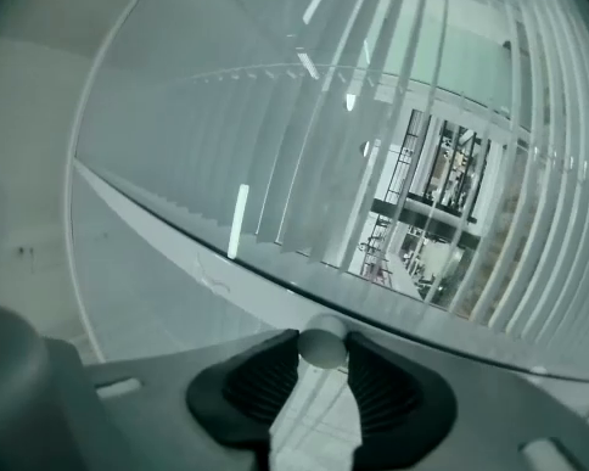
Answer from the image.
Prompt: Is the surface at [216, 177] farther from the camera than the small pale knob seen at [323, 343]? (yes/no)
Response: Yes

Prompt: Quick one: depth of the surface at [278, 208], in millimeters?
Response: The surface at [278, 208] sits about 147 mm away.

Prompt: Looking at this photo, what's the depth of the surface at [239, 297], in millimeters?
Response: The camera is 134 mm from the surface at [239, 297].

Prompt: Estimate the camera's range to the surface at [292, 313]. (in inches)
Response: Depth: 4.6 in.

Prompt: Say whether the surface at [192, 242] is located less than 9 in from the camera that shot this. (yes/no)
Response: Yes

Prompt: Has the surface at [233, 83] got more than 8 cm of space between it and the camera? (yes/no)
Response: Yes

